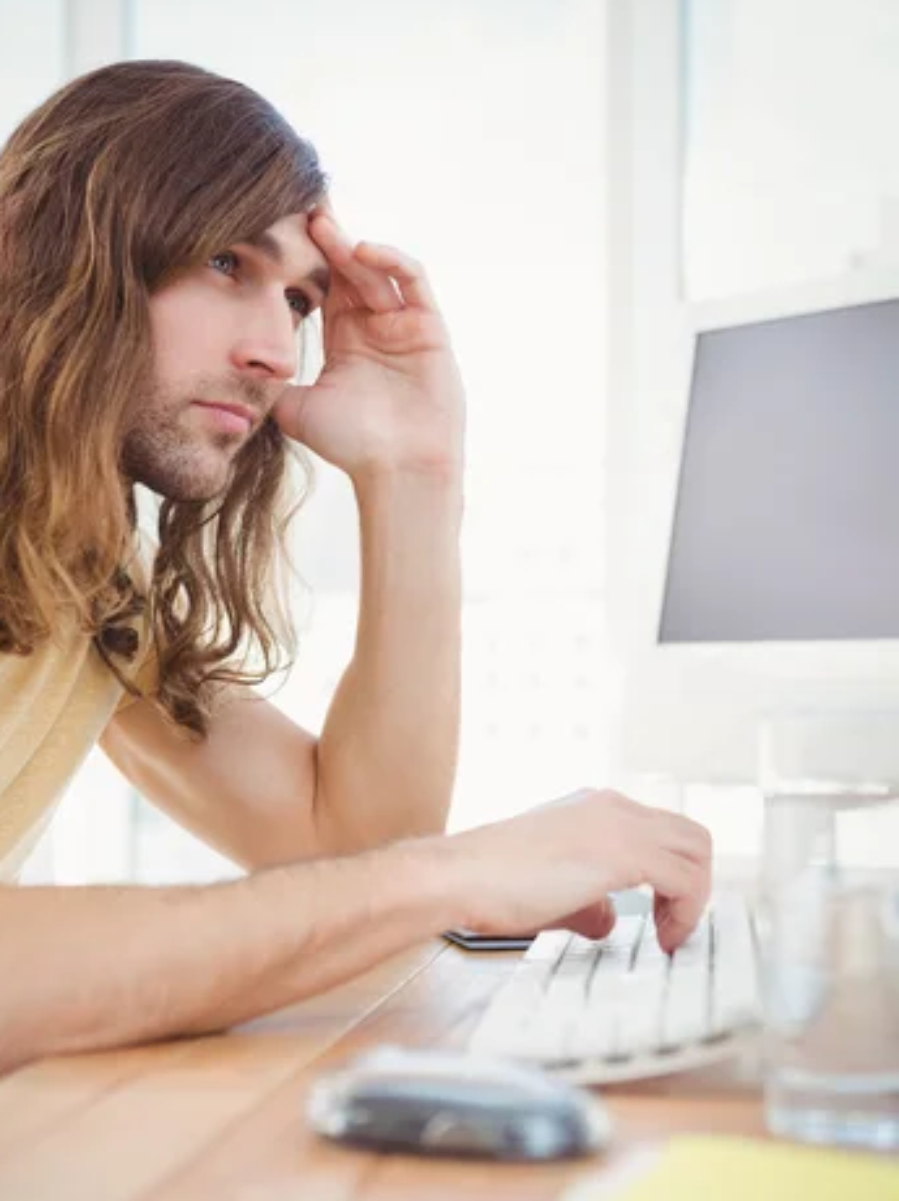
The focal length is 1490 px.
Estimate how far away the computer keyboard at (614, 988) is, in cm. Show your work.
Opposite edges: (470, 1038), (759, 997)
Real span ≈ 14.8 cm
Apparent span = √((759 − 470)² + (1038 − 997)²) = 292 px
Distance = focal length × real span / apparent span = 1490 × 14.8 / 292 = 75.5 cm
